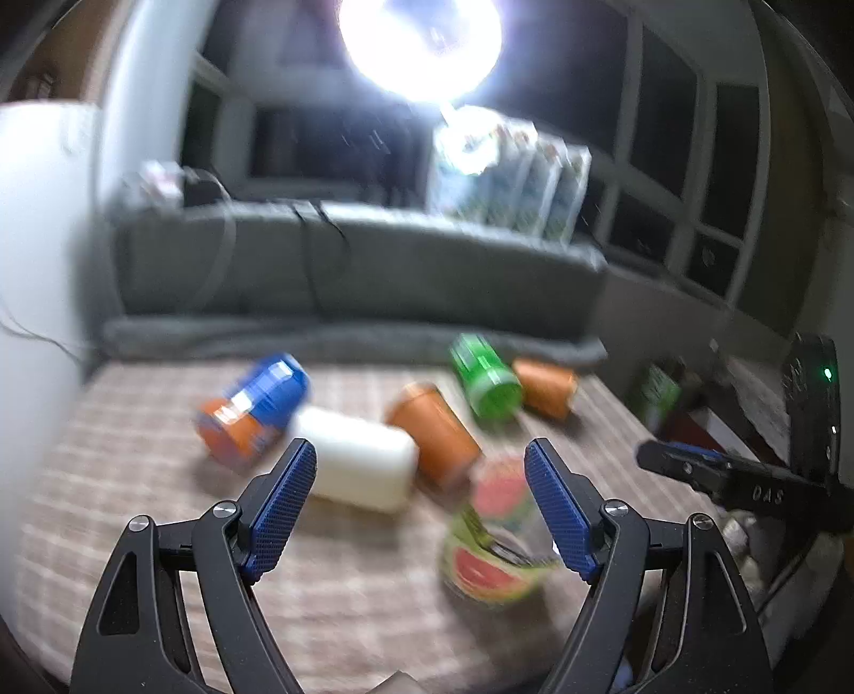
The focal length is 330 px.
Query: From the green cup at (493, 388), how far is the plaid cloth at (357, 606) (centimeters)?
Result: 26.7
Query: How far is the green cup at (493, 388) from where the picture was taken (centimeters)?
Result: 36.7
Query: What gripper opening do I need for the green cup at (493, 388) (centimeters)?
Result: 5.8
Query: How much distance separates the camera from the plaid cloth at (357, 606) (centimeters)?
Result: 17.8
